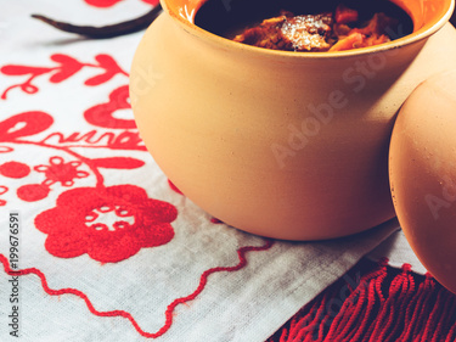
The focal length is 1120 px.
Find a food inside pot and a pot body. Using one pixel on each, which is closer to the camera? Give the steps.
Food inside pot: at (302, 15), depth ≈ 49.2 cm
Pot body: at (285, 104), depth ≈ 41.3 cm
Compare the depths: 41.3 < 49.2
Closer: pot body
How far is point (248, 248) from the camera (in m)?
0.453
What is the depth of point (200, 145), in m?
0.424
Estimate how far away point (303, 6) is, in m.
0.494
